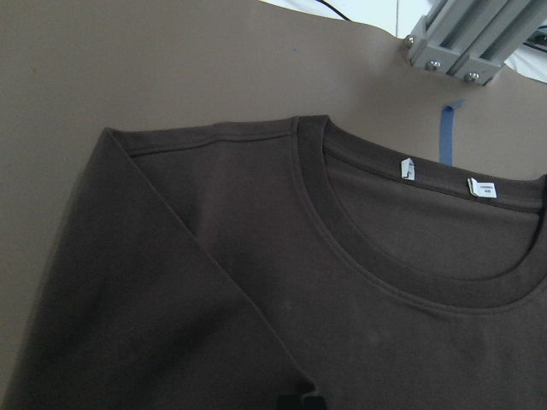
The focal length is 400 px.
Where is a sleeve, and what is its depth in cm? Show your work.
Location: (141, 325)
Opposite edges: (49, 268), (290, 355)
Span in the image = sqrt((290 - 49)**2 + (355 - 268)**2) = 256 px
Real span ~ 13.0 cm
Distance = focal length * real span / span in the image = 400 * 13.0 / 256 = 20.3 cm
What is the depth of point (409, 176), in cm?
26.9
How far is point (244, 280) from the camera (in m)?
0.220
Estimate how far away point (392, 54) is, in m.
0.310
